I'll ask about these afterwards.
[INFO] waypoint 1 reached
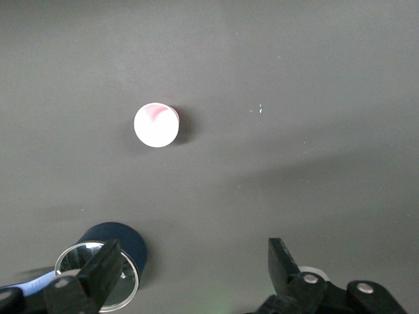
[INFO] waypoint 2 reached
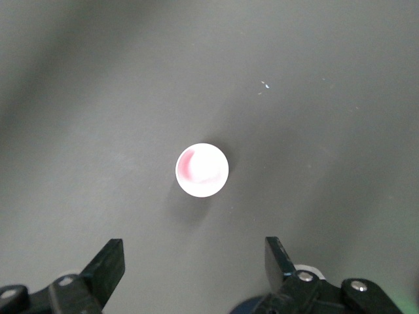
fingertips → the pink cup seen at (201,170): 0.24m
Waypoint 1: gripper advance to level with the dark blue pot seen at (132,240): 0.38m
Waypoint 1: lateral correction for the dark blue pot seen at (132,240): left
